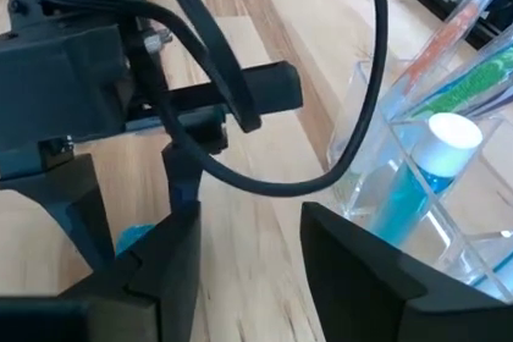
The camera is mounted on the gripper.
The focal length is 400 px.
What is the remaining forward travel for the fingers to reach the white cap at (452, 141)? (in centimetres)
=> Around 6.3 centimetres.
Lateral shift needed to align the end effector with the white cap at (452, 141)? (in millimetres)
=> 91 millimetres to the right.
